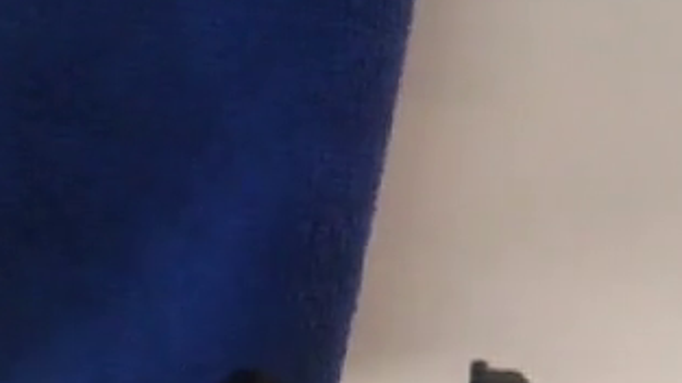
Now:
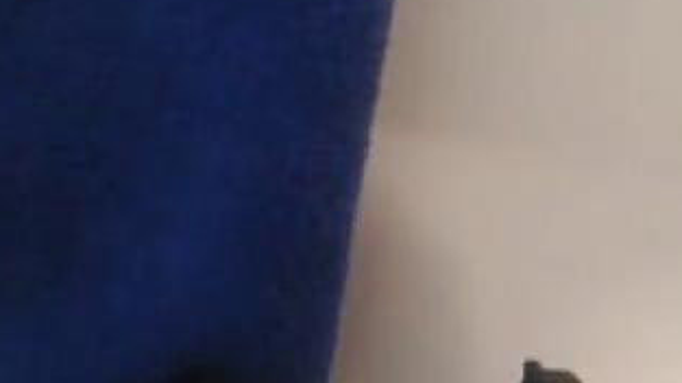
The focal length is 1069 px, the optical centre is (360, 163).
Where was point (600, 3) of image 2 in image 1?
[586, 51]
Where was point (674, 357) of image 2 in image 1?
[656, 366]
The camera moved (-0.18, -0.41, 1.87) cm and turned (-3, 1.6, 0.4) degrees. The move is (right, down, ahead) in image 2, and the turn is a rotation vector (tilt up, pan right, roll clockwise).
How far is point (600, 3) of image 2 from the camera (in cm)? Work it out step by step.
In image 1: (586, 51)
Lens distortion: small
With the camera's turn undone = (586, 51) rotated by (3, -1.6, -0.4) degrees = (555, -7)
Disparity in x = 555 - 600 = -45 px
Pixels from centre = 555 - 360 = 195 px
Depth = (focal length × move right - pixels from centre × move ahead) / disparity = (1069 × (-0.18) - 195 × 1.87) / (-45) = (-192.42 - 364.65) / (-45) = -557.07 / (-45) = 12.4 cm
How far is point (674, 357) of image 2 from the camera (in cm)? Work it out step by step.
In image 1: (656, 366)
Lens distortion: small
With the camera's turn undone = (656, 366) rotated by (3, -1.6, -0.4) degrees = (623, 305)
Disparity in y = 305 - 357 = -52 px
Pixels from centre = 305 - 163 = 142 px
Depth = (focal length × move down - pixels from centre × move ahead) / disparity = (1069 × (-0.41) - 142 × 1.87) / (-52) = (-438.29 - 265.54) / (-52) = -703.83 / (-52) = 13.5 cm
